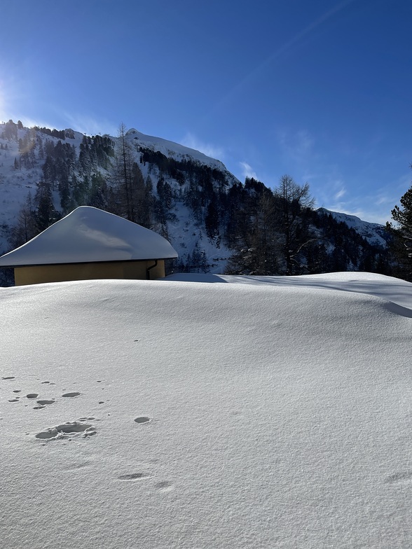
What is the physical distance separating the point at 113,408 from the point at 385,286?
9263 mm

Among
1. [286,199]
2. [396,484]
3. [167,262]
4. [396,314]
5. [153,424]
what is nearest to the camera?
[396,484]

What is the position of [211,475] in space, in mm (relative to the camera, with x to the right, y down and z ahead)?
(28, 945, 1567)

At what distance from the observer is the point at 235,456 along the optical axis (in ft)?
5.61

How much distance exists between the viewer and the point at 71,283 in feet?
19.8

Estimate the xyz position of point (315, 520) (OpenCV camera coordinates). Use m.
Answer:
(0.43, 0.97, 1.32)

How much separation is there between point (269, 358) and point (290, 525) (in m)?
1.89

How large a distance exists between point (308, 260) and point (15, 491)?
28357 millimetres

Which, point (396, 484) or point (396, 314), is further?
point (396, 314)

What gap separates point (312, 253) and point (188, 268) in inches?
1308

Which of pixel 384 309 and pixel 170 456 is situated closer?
pixel 170 456

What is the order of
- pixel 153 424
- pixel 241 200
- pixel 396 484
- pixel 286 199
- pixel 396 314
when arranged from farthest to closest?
pixel 241 200, pixel 286 199, pixel 396 314, pixel 153 424, pixel 396 484

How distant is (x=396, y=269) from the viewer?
22438 mm

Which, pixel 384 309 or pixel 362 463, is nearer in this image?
pixel 362 463

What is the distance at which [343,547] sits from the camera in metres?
1.22

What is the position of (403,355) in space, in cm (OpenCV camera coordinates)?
(186, 77, 316)

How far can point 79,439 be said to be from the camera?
6.07 feet

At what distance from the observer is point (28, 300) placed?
16.8 feet

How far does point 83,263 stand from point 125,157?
16.1m

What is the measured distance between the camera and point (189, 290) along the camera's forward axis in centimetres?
516

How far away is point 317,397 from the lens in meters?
2.37

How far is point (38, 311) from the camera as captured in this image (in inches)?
176

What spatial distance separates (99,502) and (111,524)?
14 cm
